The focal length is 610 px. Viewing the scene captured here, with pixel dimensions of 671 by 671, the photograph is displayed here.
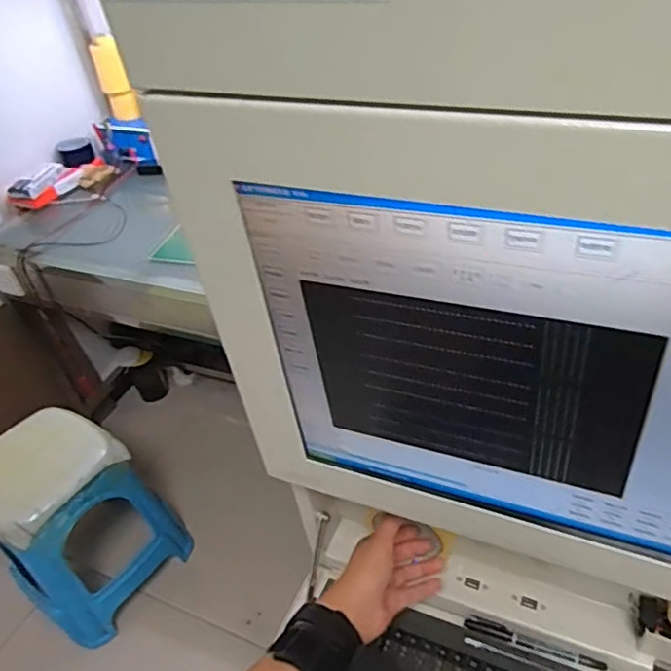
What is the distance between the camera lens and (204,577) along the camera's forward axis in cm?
188.7

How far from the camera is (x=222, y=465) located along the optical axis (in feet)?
6.723

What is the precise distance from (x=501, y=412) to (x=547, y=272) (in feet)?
0.383

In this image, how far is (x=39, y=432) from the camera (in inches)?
60.40

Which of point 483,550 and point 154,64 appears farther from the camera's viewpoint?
point 483,550

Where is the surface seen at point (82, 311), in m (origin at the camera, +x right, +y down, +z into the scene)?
(-0.770, -0.071, 1.892)

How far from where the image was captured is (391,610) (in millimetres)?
574

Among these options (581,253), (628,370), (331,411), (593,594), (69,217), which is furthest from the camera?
(69,217)

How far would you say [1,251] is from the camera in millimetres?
1689

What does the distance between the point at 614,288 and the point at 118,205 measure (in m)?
1.719

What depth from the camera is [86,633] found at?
1.523 m

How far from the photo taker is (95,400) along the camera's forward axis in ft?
7.159

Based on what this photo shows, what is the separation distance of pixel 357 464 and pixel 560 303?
0.245 meters

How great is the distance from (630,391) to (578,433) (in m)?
0.050

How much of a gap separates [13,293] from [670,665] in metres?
1.760

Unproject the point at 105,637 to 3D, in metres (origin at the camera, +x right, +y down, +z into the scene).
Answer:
(-0.588, 0.778, 1.564)

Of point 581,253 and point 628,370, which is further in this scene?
point 628,370

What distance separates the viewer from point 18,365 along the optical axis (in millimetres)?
1853

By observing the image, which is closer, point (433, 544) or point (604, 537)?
point (604, 537)

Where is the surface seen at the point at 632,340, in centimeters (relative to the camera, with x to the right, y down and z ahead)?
(15.5, 0.3, 30.9)

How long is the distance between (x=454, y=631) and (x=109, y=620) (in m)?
1.223

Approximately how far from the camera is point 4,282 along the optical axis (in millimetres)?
1736

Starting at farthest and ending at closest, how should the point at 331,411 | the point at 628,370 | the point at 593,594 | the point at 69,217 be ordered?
the point at 69,217 > the point at 593,594 > the point at 331,411 > the point at 628,370
